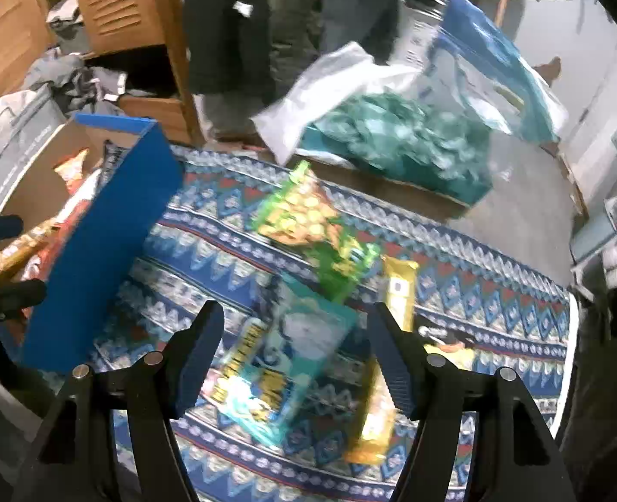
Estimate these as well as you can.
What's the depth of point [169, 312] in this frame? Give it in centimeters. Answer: 24.6 centimeters
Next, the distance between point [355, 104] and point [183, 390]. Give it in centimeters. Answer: 41.3 centimeters
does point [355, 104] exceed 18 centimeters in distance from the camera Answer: yes
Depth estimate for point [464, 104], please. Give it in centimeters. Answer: 27.8 centimeters
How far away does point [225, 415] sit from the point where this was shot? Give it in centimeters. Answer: 21.8 centimeters
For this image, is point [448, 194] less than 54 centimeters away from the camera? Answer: yes
